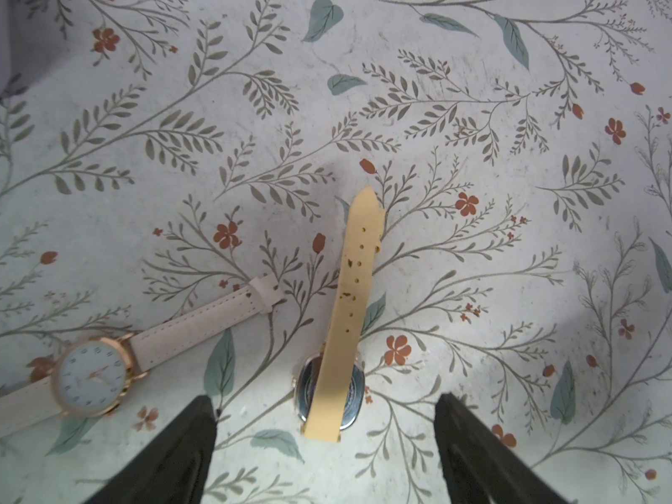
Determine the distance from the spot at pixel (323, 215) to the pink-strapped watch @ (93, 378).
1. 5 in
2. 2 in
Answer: 1
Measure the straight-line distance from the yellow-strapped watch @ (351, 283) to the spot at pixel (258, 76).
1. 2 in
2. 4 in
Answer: 2
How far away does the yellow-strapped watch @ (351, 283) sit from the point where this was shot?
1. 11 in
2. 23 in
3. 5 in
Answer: 3
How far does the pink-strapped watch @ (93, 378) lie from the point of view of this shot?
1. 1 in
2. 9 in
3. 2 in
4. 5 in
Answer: 4
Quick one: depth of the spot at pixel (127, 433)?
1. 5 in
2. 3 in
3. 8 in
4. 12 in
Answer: 1
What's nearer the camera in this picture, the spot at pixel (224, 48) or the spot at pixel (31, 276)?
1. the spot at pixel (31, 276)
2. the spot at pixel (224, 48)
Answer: 1
